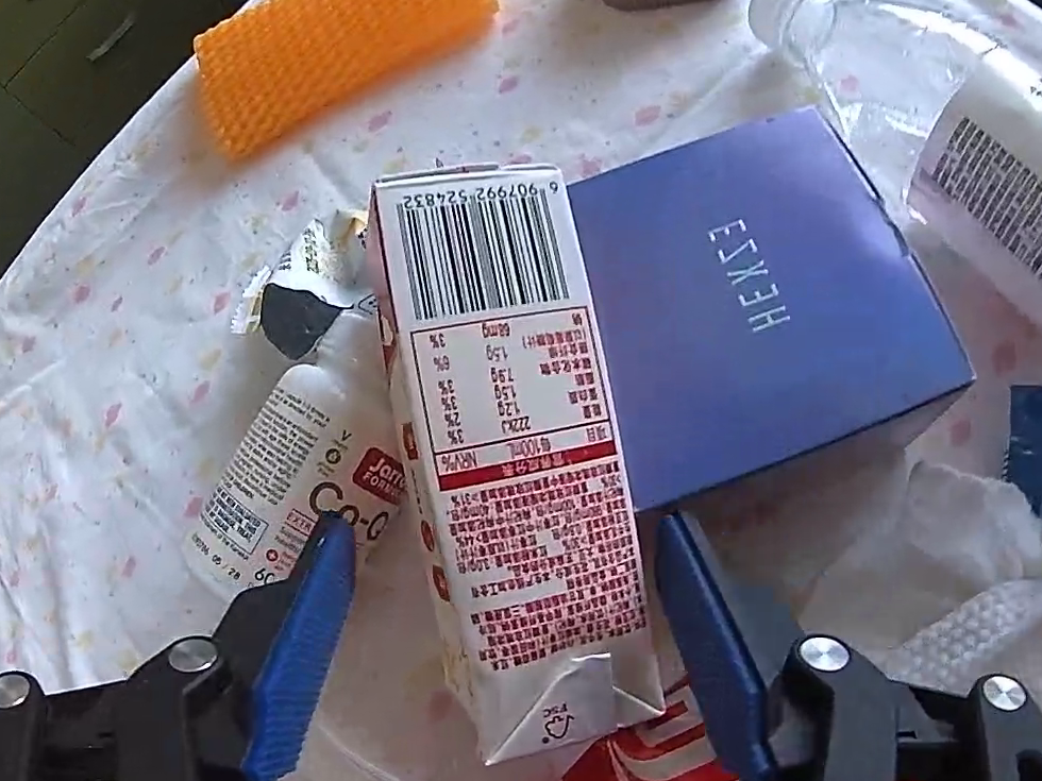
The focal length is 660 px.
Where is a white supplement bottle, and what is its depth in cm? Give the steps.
Pixel: (287, 455)
Opposite edges: (247, 428), (398, 516)
Apparent span = sqrt((398 - 247)**2 + (516 - 428)**2) = 175 px
True span ~ 4.5 cm
Distance from the camera = focal length * true span / apparent span = 660 * 4.5 / 175 = 17.0 cm
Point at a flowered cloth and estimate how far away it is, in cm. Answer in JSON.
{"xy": [74, 349], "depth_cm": 26.6}
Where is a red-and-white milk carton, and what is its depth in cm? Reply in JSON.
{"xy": [501, 412], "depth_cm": 11.3}
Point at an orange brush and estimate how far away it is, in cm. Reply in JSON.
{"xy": [342, 29], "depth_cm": 24.6}
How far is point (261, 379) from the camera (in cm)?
22.3
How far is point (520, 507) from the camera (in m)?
0.111
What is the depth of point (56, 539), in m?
0.231
